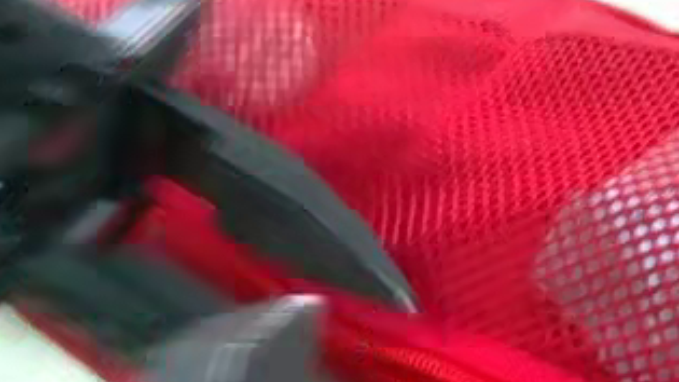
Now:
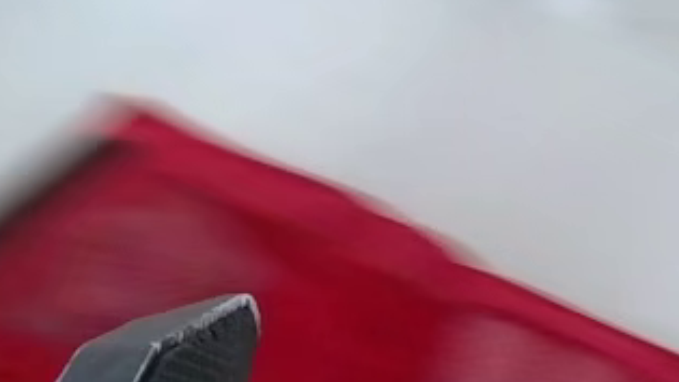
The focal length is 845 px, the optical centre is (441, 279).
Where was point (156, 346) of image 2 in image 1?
on the gripper
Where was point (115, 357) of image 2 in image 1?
on the gripper
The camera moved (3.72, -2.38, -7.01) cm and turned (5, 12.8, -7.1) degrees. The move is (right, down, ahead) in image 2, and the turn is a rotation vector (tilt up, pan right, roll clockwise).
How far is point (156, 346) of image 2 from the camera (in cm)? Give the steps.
In image 1: it moves with the camera, so can't triangulate
Depth by eye ≈ 7.6 cm
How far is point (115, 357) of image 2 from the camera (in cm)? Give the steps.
In image 1: it moves with the camera, so can't triangulate
Depth by eye ≈ 7.4 cm
